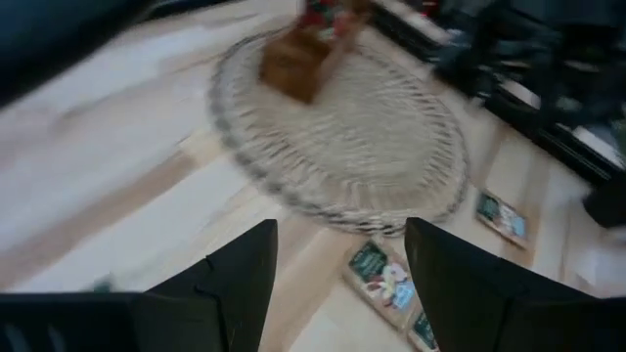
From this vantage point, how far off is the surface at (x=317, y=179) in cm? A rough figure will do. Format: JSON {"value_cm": 35}
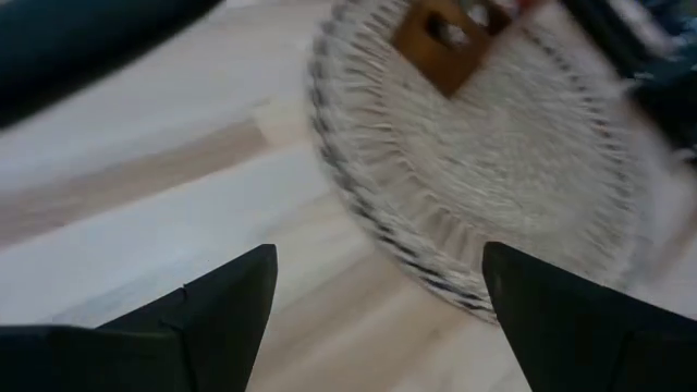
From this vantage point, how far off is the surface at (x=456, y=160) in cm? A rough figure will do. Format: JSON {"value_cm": 30}
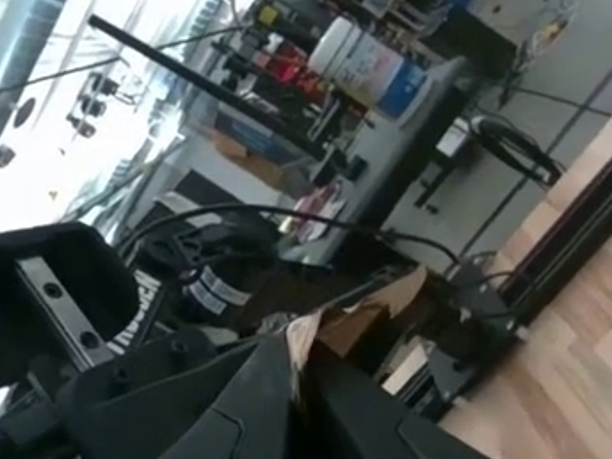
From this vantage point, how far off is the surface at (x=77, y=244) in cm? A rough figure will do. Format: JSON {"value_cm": 19}
